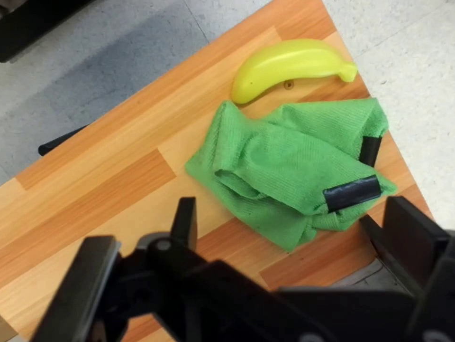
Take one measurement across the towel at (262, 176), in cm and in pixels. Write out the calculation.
True size ≈ 15.6 cm
Edges: (193, 178), (380, 173)
Apparent size = √((380 − 193)² + (178 − 173)²) = 187 px
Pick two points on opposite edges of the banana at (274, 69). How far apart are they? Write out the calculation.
True size ≈ 9.2 cm
Edges: (234, 78), (341, 56)
Apparent size = √((341 − 234)² + (78 − 56)²) = 109 px
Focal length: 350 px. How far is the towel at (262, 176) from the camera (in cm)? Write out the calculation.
Depth = focal length × true size / apparent size = 350 × 15.6 / 187 = 29.2 cm
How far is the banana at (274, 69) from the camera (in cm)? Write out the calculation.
Depth = focal length × true size / apparent size = 350 × 9.2 / 109 = 29.5 cm
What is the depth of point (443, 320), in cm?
7.3
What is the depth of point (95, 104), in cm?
89.6
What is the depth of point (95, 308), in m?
0.086
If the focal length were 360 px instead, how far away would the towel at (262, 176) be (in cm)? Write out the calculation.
Depth = focal length × true size / apparent size = 360 × 15.6 / 187 = 30.0 cm
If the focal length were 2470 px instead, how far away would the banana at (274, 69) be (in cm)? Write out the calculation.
Depth = focal length × true size / apparent size = 2470 × 9.2 / 109 = 208.5 cm
